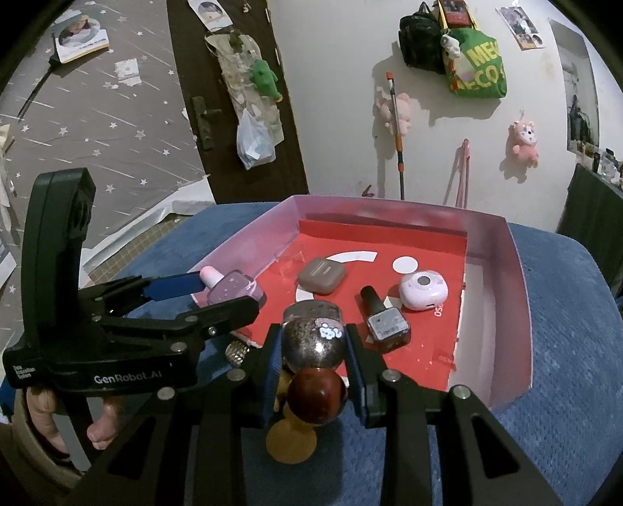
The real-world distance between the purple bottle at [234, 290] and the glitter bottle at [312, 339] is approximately 3.0 inches.
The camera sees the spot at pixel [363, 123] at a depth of 47.2 inches.
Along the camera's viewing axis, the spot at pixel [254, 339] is 9.3 inches out.
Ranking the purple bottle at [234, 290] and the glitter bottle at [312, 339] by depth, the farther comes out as the purple bottle.
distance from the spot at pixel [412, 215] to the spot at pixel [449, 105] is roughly 45.8 inches
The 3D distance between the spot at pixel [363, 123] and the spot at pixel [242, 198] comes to 32.6 inches.
